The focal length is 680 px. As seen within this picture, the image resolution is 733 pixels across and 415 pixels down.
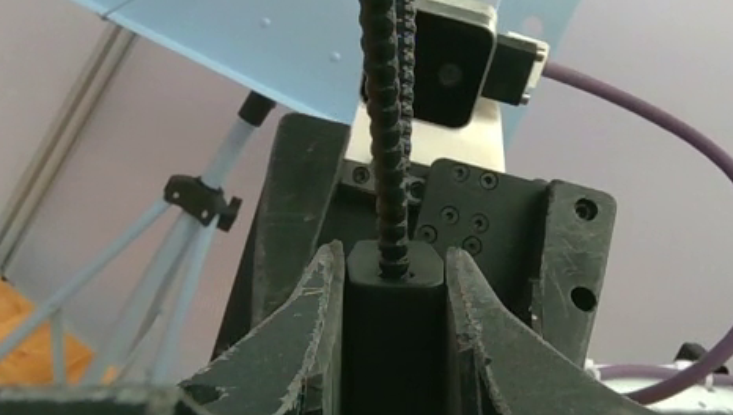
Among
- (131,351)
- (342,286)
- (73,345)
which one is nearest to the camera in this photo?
(342,286)

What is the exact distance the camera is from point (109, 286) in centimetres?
93.7

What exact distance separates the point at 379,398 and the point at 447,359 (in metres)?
0.017

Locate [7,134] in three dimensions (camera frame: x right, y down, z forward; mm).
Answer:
(-441, -90, 855)

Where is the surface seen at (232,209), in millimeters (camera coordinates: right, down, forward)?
(-127, 2, 655)

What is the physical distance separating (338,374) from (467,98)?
0.473 ft

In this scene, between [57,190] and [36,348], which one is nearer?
[36,348]

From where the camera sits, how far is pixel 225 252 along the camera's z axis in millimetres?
893

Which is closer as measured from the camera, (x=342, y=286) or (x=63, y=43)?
(x=342, y=286)

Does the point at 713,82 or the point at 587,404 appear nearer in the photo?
the point at 587,404

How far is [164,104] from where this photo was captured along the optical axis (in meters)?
0.904

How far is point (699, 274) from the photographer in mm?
761

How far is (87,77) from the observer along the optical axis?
0.905 m

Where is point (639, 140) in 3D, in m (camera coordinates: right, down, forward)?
(0.313, -0.076, 0.759)

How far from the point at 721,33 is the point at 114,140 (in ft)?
2.508

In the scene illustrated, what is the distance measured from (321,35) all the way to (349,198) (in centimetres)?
38.2

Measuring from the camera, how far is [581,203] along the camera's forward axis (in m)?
0.217

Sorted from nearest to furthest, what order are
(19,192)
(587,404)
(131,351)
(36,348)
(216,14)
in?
(587,404) → (216,14) → (131,351) → (36,348) → (19,192)

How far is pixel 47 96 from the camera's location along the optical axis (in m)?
0.877

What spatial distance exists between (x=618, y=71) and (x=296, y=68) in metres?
0.392

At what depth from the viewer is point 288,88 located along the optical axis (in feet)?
1.883

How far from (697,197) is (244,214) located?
549 mm

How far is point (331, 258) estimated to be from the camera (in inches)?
5.22
